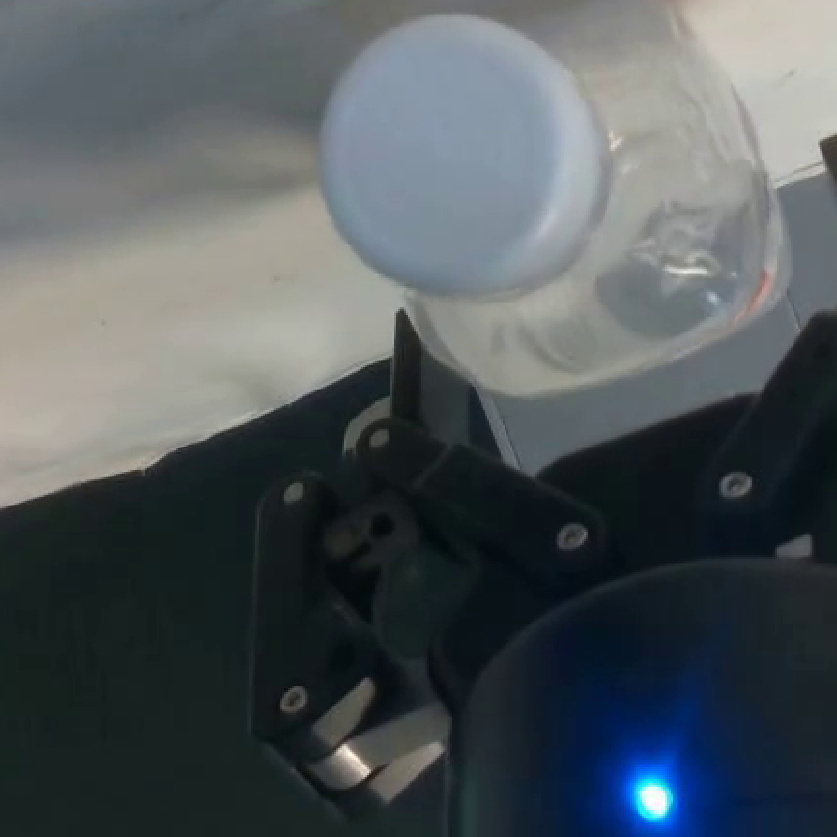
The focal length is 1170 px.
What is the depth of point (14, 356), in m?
0.325
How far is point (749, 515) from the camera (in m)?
0.140
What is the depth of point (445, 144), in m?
0.134
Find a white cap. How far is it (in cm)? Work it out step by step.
Position in the image: (461, 155)
Edge pixels: (319, 155), (607, 155)
Span in the image = 607 − 319 = 288 px
True span ≈ 3.4 cm
Depth = focal length × true span ÷ span in the image = 1170 × 3.4 ÷ 288 = 13.8 cm
